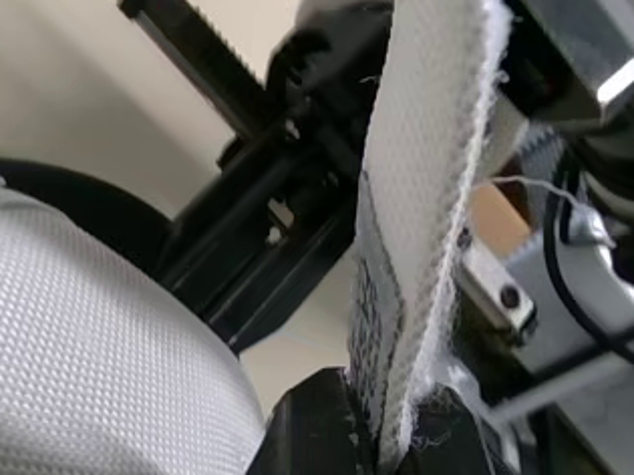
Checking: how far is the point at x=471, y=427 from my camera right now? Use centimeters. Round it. The estimated depth of the point at x=471, y=427 from the camera is 7cm.
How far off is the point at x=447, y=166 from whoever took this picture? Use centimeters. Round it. The depth of the point at x=447, y=166 is 6cm.
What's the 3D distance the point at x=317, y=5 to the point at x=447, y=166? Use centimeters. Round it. distance from the point at x=317, y=5 to the point at x=447, y=166 is roughly 13cm
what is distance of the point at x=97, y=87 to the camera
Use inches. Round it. The camera sees the point at x=97, y=87 at a depth of 10in.
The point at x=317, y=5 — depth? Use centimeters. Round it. From where the picture was taken, the point at x=317, y=5 is about 19cm away.
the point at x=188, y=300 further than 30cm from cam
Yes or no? no
